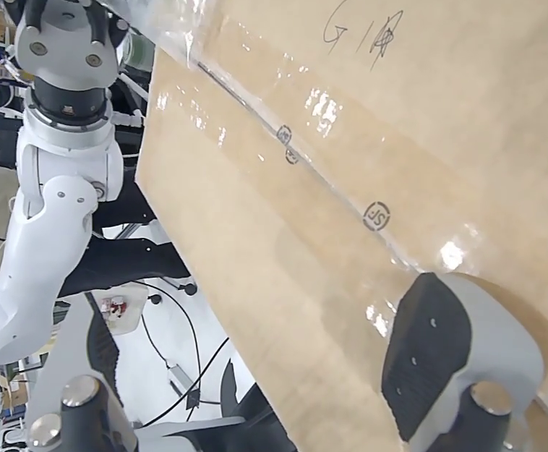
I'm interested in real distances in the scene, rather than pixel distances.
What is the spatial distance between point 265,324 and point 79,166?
298mm

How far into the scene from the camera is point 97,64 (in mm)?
290

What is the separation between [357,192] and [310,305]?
57mm

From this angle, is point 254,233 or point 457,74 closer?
point 457,74

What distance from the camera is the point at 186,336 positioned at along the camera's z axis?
1.540 meters

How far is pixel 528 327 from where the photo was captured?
8.7cm

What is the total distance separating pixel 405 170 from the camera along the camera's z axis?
0.114 metres

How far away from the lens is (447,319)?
0.082 meters

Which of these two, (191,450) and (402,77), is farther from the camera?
(191,450)

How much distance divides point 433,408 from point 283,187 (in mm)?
109

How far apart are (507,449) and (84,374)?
3.70 inches

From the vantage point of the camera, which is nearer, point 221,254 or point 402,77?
point 402,77

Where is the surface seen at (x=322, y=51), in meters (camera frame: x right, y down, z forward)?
(0.019, -0.066, 0.137)

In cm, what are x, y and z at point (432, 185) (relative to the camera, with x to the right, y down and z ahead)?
(5.0, -1.2, 10.7)

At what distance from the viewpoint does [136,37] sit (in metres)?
0.864

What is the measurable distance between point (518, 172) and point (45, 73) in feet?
1.082

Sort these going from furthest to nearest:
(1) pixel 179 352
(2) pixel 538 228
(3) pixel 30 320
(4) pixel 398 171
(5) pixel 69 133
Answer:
(1) pixel 179 352
(3) pixel 30 320
(5) pixel 69 133
(4) pixel 398 171
(2) pixel 538 228

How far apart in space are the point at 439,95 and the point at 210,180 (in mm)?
135

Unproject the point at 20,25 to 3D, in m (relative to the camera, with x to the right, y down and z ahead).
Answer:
(-0.186, -0.147, 0.258)

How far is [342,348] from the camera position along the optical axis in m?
0.144

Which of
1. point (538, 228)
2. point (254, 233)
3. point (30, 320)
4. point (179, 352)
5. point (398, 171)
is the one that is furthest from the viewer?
point (179, 352)

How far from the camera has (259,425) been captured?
2.339 ft

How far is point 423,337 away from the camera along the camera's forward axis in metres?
0.087
